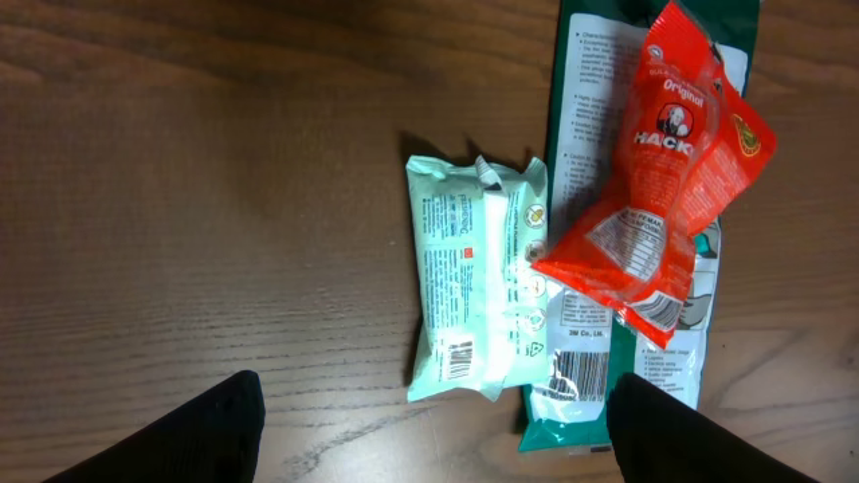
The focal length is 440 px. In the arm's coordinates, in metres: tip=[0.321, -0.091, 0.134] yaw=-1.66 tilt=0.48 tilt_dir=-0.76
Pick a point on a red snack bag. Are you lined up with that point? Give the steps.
Red snack bag: pixel (695, 141)
Where the gripper would land: (347, 282)
Error right in the image ≈ 0.161 m
Error up in the image ≈ 0.074 m
Image right, in the arm's axes = (cos(yaw), sin(yaw)) = (cos(-1.66), sin(-1.66)) = (-0.089, -0.996)
Image up, in the arm's axes = (-sin(yaw), cos(yaw)) = (0.996, -0.089)
Move = error right · image right + error up · image up = 0.161 · (-0.089, -0.996) + 0.074 · (0.996, -0.089) = (0.059, -0.167) m
Target = tip + move = (0.321, -0.091) + (0.059, -0.167) = (0.380, -0.258) m
Length of the move = √(0.059² + (-0.167)²) = 0.177 m
Lined up (within 0.02 m)? 0.177 ≥ 0.02, so no
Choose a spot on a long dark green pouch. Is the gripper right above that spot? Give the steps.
Long dark green pouch: pixel (597, 350)
Where the gripper would land: (347, 282)
Error right in the image ≈ 0.148 m
Error up in the image ≈ -0.046 m
Image right, in the arm's axes = (cos(yaw), sin(yaw)) = (cos(-1.66), sin(-1.66)) = (-0.089, -0.996)
Image up, in the arm's axes = (-sin(yaw), cos(yaw)) = (0.996, -0.089)
Move = error right · image right + error up · image up = 0.148 · (-0.089, -0.996) + (-0.046) · (0.996, -0.089) = (-0.059, -0.143) m
Target = tip + move = (0.321, -0.091) + (-0.059, -0.143) = (0.262, -0.234) m
Length of the move = √((-0.059)² + (-0.143)²) = 0.155 m
Lined up (within 0.02 m)? 0.155 ≥ 0.02, so no
